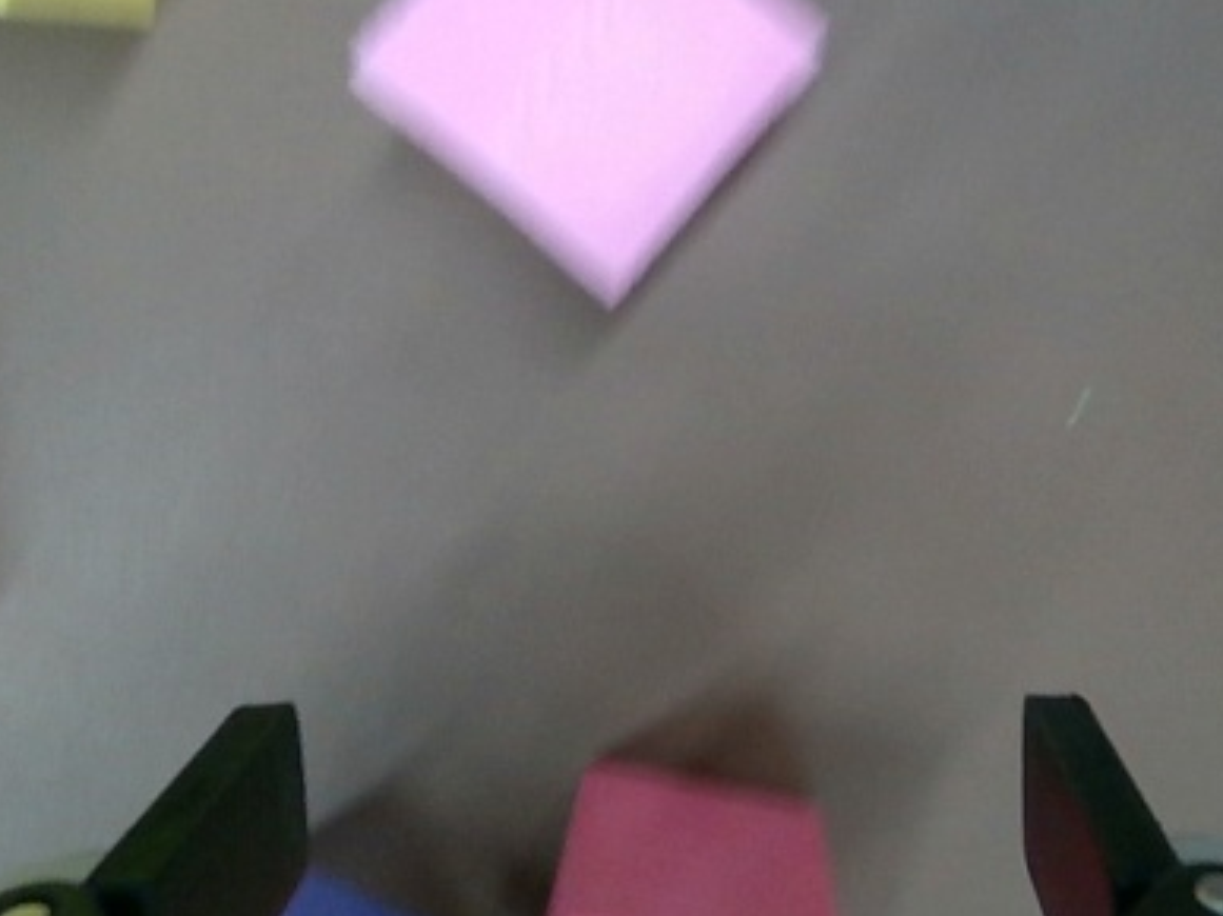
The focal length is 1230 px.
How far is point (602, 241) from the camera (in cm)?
22.3
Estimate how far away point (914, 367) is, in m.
0.29
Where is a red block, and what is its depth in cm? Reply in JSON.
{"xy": [690, 904], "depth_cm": 26.3}
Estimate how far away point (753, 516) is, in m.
0.29
